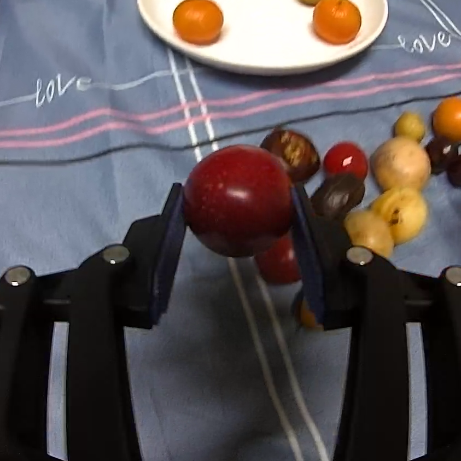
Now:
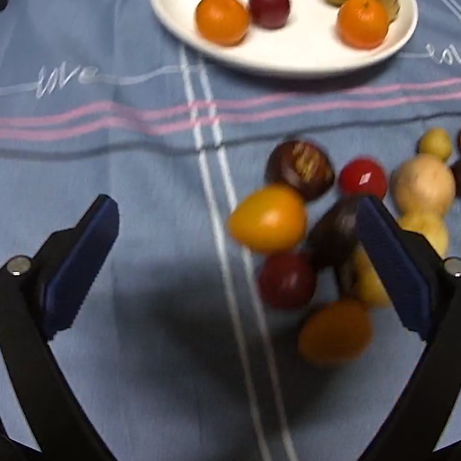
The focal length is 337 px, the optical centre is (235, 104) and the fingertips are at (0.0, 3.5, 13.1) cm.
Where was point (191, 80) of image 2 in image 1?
[181, 82]
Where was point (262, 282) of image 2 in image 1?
[262, 262]
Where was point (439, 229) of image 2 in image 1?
[418, 203]
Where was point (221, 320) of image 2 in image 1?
[230, 300]
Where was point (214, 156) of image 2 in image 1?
[209, 150]
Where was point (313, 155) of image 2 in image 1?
[299, 142]
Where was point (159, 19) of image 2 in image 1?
[148, 27]
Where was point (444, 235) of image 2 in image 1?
[423, 208]
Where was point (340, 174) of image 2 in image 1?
[324, 158]
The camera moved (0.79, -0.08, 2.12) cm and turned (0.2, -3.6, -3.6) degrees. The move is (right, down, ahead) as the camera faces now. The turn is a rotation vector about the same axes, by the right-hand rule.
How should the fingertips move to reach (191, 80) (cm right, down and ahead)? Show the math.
In image 1: (181, 82)
Lens distortion: small
With the camera's turn undone = (181, 82) rotated by (-0.2, 3.6, 3.6) degrees = (204, 81)
Disparity in x = 204 - 191 = 13 px
Pixels from centre = 204 - 235 = -31 px
Depth = (focal length × move right - pixels from centre × move ahead) / disparity = (337 × 0.79 - (-31) × 2.12) / 13 = (266.23 - (-65.72)) / 13 = 331.95 / 13 = 25.5 cm
Right of the camera = (x - centre x) × depth / focal length = (191 - 235) × 25.5 / 337 = -3.3 cm
Down from the camera = (y - centre y) × depth / focal length = (80 - 104) × 25.5 / 337 = -1.8 cm
Offset = (right, down, depth) - fingertips = (-3.3, -1.8, 25.5) - (0.0, 3.5, 13.1) = (-3.3, -5.3, 12.4) cm
Between the fingers? no
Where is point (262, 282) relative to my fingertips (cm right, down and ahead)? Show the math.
In image 1: (262, 262)
Lens distortion: too large to triangulate
Depth by eye ≈ 15.3 cm
Right of the camera ≈ 1.4 cm
Down from the camera ≈ 9.0 cm
Offset = (right, down, depth) - fingertips = (1.4, 9.0, 15.3) - (0.0, 3.5, 13.1) = (1.4, 5.5, 2.2) cm
Between the fingers? no
